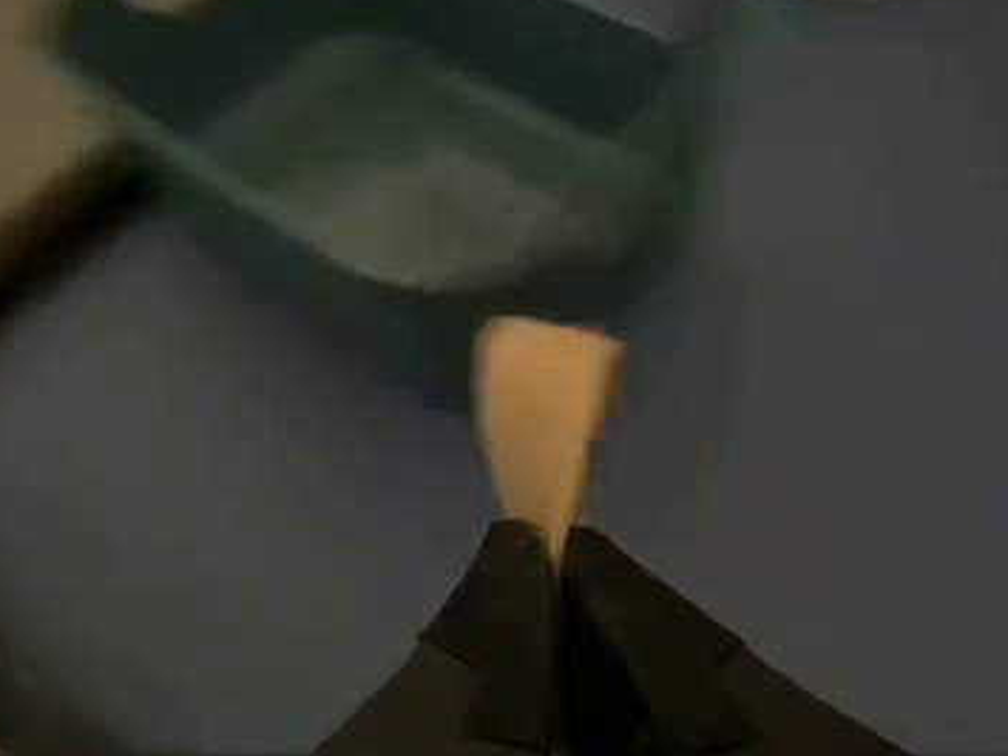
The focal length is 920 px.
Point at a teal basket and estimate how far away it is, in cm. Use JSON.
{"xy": [421, 132], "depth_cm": 35.5}
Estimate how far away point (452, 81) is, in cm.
36.5
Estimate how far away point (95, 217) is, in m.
0.356
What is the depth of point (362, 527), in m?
0.272
